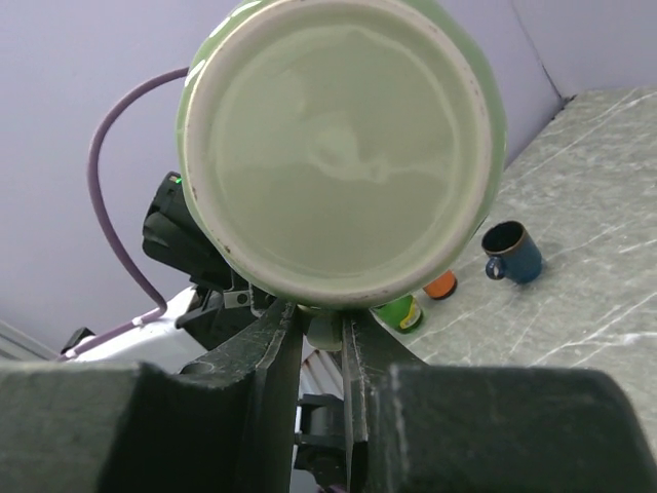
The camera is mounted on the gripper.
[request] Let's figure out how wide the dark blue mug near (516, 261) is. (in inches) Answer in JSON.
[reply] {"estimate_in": 2.7}
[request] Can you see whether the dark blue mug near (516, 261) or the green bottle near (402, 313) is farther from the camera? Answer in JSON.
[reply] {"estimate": "green bottle"}
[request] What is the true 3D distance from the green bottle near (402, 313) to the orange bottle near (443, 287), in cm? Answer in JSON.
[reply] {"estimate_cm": 8.3}
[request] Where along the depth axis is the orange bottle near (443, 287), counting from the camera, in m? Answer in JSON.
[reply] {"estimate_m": 0.673}
